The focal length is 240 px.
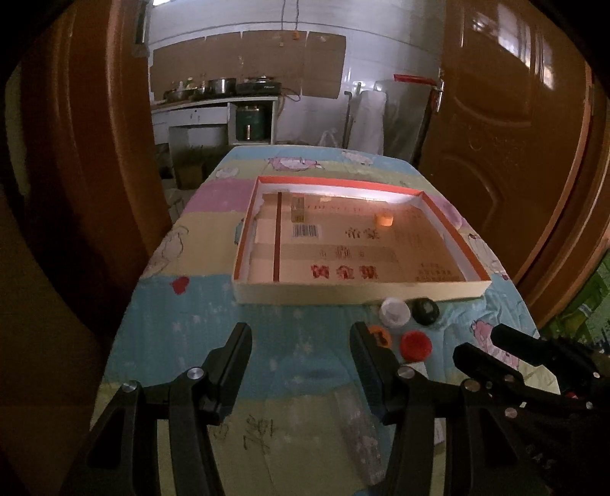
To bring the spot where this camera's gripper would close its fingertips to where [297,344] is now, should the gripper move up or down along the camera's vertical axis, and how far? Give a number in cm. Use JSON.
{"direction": "down", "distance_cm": 3.2}

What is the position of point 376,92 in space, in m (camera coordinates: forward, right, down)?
(1.097, 0.456, -1.069)

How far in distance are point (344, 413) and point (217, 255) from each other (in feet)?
0.70

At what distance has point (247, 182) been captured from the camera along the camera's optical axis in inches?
16.21

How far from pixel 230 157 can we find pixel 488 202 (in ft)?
2.66

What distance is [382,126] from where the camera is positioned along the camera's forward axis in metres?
1.26

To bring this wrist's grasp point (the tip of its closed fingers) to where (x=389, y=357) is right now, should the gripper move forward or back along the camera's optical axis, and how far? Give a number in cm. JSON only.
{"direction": "back", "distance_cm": 4.4}

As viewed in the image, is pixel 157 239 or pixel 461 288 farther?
pixel 157 239

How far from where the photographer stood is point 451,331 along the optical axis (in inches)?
8.18

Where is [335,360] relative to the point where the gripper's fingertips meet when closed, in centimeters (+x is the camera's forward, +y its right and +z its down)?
(5.5, 2.8, 4.4)

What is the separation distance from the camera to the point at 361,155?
60.8 centimetres

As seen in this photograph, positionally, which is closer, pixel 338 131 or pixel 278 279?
pixel 278 279

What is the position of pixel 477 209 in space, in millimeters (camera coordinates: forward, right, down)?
(637, 615, -202)

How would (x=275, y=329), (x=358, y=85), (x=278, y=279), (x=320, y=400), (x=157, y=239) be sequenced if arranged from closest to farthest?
(x=320, y=400)
(x=275, y=329)
(x=278, y=279)
(x=157, y=239)
(x=358, y=85)

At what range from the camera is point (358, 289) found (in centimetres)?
20.8

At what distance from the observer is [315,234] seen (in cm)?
29.9

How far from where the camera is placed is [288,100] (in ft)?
5.40

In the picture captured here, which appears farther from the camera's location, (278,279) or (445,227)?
(445,227)

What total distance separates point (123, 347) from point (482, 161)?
3.298ft

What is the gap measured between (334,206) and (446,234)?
0.611 ft

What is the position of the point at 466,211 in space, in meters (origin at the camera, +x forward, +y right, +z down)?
(0.704, 0.615, -0.208)

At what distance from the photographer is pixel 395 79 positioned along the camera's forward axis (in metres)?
1.24

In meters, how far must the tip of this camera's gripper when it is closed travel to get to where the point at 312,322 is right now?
0.08

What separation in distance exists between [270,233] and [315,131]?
1.97m

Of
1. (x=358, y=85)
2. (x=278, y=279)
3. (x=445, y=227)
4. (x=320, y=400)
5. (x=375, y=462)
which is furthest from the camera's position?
(x=358, y=85)

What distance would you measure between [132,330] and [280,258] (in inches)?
7.05

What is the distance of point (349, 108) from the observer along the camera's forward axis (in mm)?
1719
